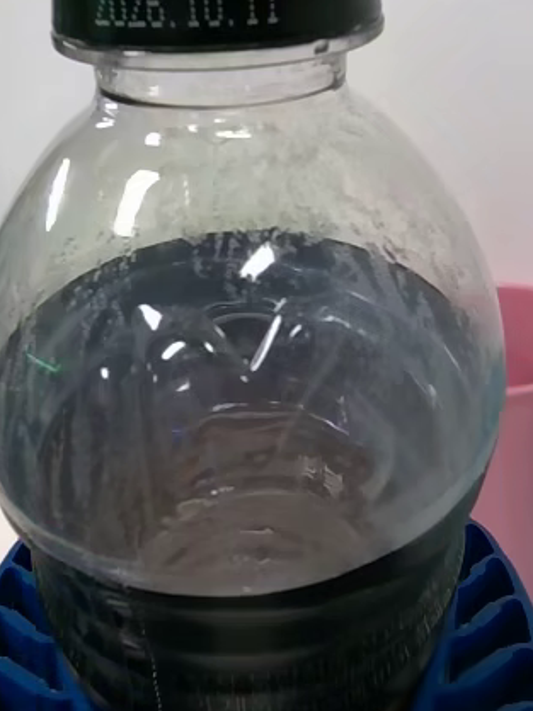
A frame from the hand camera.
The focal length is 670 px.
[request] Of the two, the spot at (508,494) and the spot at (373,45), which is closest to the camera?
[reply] the spot at (508,494)
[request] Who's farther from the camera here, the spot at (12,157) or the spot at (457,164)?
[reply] the spot at (12,157)
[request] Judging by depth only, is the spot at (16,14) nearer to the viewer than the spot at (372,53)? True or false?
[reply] false
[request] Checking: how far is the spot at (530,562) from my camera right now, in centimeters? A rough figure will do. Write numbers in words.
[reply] thirty-seven centimetres
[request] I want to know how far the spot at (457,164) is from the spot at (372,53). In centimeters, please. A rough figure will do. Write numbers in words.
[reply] ten centimetres
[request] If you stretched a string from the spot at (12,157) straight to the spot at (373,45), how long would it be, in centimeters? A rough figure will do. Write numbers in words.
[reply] sixty-three centimetres
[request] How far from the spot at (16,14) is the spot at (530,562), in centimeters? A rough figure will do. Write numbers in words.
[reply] seventy-nine centimetres
